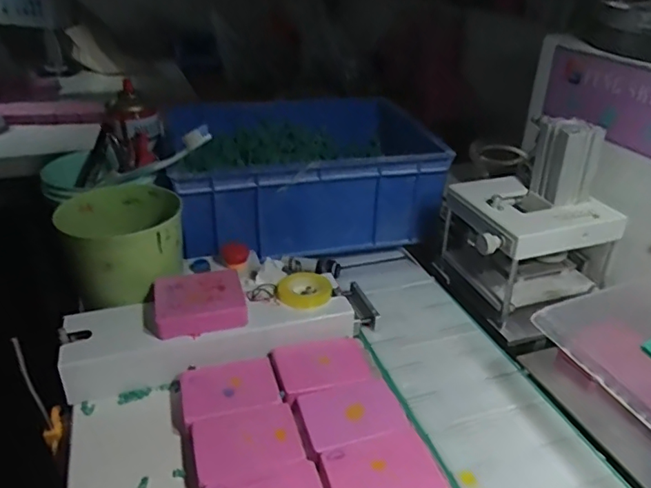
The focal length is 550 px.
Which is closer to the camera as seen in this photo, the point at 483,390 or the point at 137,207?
the point at 483,390

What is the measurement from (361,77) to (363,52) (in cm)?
36.2

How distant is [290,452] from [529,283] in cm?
32.5

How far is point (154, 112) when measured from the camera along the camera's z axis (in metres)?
0.718

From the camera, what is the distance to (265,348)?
19.49 inches

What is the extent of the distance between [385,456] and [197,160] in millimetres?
504

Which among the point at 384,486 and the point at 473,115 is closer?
the point at 384,486

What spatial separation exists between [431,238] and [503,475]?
358 millimetres

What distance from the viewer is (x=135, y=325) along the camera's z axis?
0.481 metres

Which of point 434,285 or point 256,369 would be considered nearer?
point 256,369

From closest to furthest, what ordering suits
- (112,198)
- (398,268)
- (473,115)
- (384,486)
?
(384,486), (112,198), (398,268), (473,115)

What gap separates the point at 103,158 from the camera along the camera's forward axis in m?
0.624

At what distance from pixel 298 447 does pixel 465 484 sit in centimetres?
12.2

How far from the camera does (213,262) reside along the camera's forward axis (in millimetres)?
598

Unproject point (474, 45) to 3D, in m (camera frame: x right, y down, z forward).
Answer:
(0.332, -0.441, 1.225)

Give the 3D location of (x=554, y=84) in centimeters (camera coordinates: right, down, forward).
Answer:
(26.3, -18.3, 63.0)

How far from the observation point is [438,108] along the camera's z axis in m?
1.188

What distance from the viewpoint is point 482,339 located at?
540mm

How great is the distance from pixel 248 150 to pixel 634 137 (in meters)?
0.502

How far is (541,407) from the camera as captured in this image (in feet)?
1.510

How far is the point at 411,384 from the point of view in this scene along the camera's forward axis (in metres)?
0.485

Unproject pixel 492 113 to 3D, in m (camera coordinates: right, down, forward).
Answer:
(0.331, -0.258, 1.089)

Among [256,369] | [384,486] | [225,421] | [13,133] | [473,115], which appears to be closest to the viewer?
[384,486]
